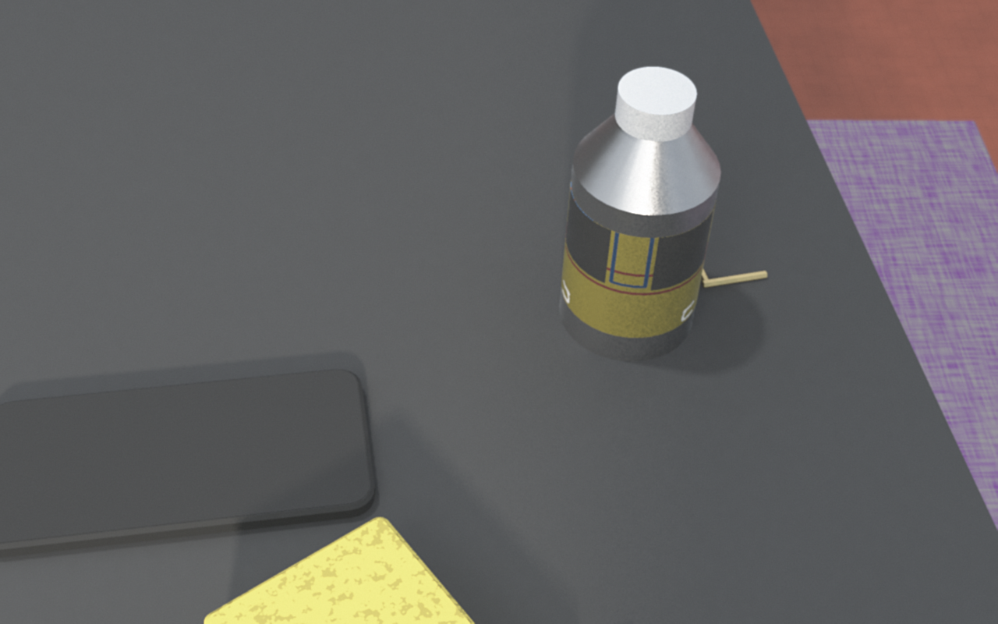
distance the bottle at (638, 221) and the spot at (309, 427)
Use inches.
6.1 inches
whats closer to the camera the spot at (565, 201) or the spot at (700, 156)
the spot at (700, 156)
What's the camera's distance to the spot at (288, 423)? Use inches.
22.0 inches
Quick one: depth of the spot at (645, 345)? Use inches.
23.3 inches
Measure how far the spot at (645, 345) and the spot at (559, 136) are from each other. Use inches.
6.1 inches
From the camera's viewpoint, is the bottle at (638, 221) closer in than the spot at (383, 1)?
yes
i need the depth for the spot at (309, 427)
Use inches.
21.9 inches
